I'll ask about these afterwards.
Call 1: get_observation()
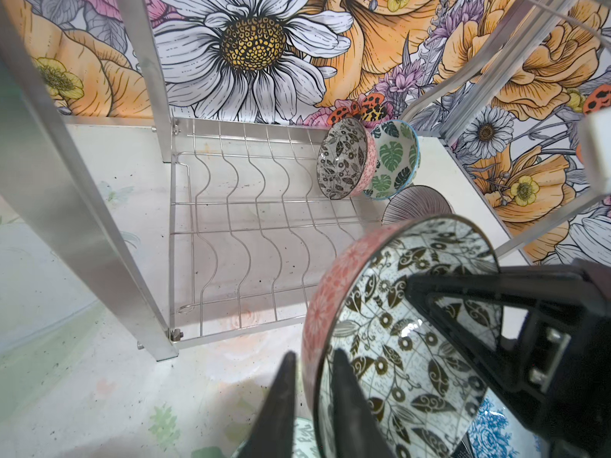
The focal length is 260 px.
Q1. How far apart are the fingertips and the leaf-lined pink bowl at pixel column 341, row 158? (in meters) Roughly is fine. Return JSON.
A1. {"answer_m": 0.38}

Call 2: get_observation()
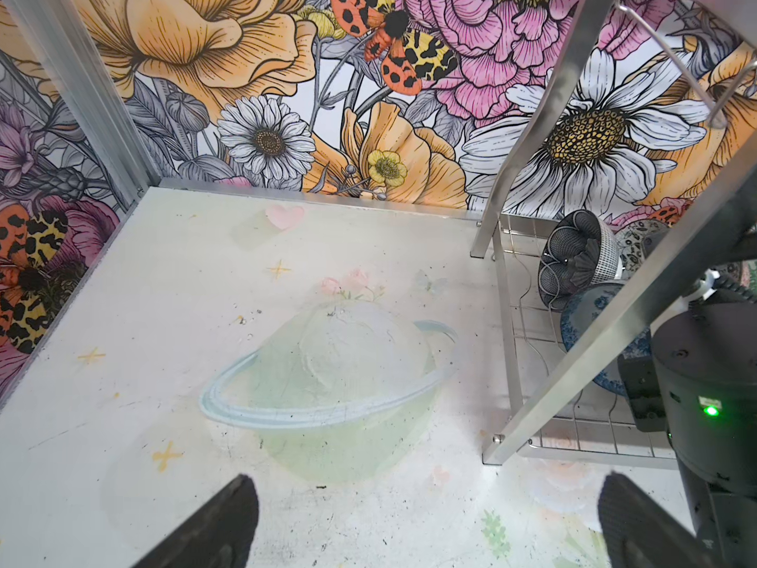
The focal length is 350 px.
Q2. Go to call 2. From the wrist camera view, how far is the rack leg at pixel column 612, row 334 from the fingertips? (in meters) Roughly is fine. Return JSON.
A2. {"answer_m": 0.13}

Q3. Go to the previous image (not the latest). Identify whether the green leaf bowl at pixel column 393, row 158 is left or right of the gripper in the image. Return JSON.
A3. {"answer": "right"}

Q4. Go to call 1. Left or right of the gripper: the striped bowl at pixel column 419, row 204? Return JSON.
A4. {"answer": "right"}

